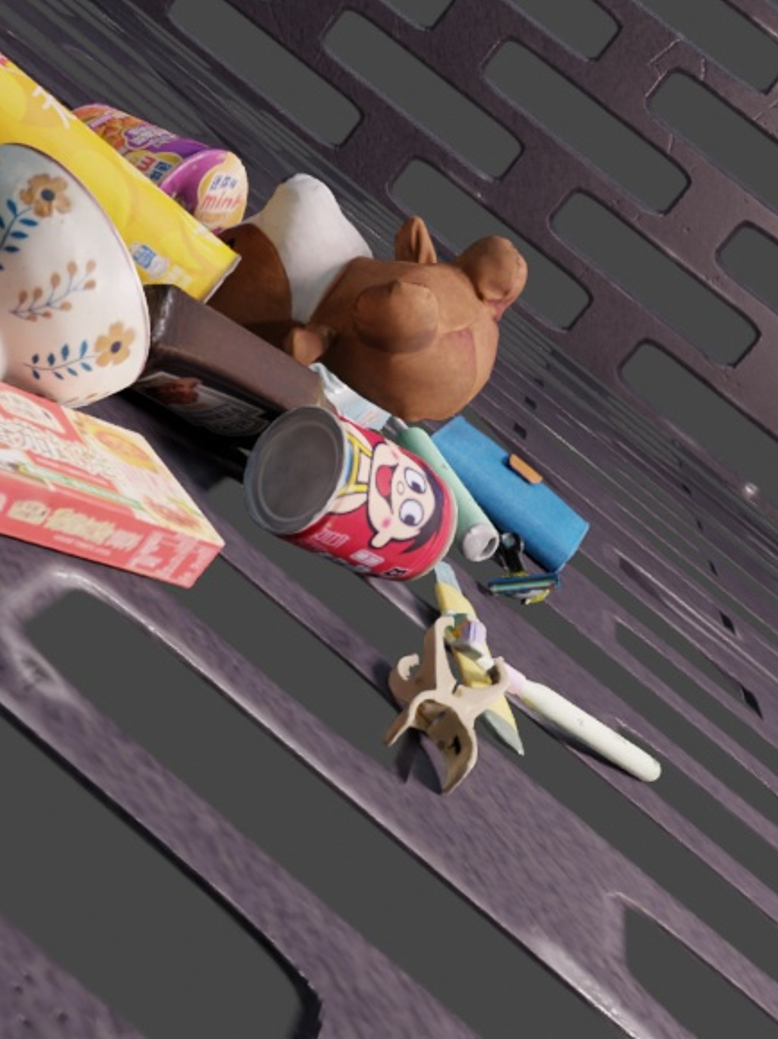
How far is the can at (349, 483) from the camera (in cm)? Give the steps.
Opposite edges: (252, 448), (450, 545)
True size across the view ≈ 10.9 cm
Apparent size = sqrt((450 - 252)^2 + (545 - 448)^2) = 220 px
Focal length ≈ 1640 px
Distance = focal length * true size / apparent size = 1640 * 10.9 / 220 = 81.3 cm
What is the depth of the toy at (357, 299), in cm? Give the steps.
Opposite edges: (219, 236), (499, 345)
True size across the view ≈ 16.8 cm
Apparent size = sqrt((499 - 219)^2 + (345 - 236)^2) = 300 px
Distance = focal length * true size / apparent size = 1640 * 16.8 / 300 = 91.8 cm
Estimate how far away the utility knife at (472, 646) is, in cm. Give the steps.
Opposite edges: (445, 561), (520, 755)
True size across the view ≈ 10.6 cm
Apparent size = sqrt((520 - 445)^2 + (755 - 561)^2) = 208 px
Distance = focal length * true size / apparent size = 1640 * 10.6 / 208 = 83.6 cm
